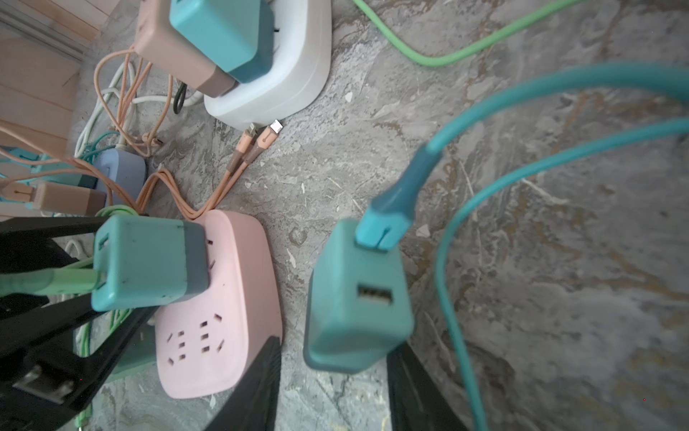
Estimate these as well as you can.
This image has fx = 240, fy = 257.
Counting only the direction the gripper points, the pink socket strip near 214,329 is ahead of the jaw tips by 3.2 centimeters.
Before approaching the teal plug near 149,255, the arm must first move 8.7 centimeters to the left and 1.5 centimeters up.
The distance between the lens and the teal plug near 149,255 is 12.0 centimeters.
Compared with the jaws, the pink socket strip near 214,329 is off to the left.
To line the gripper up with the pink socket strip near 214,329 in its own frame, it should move 6.2 centimeters to the left and 2.9 centimeters down.
